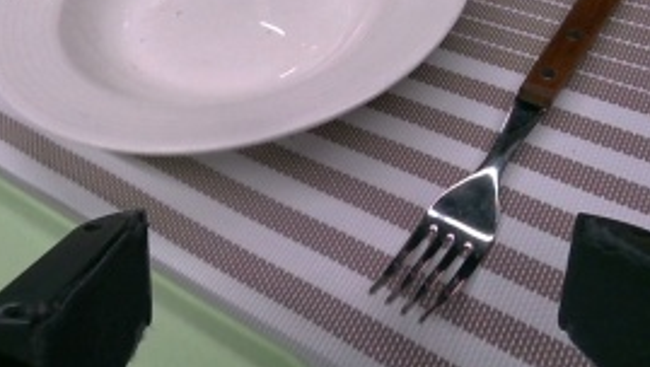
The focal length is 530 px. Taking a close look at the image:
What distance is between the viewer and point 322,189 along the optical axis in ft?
0.649

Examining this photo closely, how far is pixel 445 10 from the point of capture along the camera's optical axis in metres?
0.197

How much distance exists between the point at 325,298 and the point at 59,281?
0.372 feet

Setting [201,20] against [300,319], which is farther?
[201,20]

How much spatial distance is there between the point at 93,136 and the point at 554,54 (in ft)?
0.584

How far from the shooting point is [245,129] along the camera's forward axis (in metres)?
0.175

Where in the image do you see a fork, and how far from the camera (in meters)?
(506, 150), 0.195 meters

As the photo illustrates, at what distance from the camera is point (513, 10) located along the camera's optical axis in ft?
0.808

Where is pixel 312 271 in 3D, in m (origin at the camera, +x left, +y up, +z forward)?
(0.004, -0.030, 0.179)

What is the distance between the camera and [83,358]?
6.9 centimetres

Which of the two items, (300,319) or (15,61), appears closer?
(300,319)

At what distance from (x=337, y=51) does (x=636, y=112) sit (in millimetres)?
119

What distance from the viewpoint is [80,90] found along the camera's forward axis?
202 mm

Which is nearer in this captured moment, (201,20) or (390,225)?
(390,225)

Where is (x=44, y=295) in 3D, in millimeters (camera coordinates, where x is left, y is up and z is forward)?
(36, -14, 64)

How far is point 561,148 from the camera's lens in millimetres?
199

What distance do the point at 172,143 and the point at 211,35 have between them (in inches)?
3.64

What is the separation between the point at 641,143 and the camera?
19.8 cm
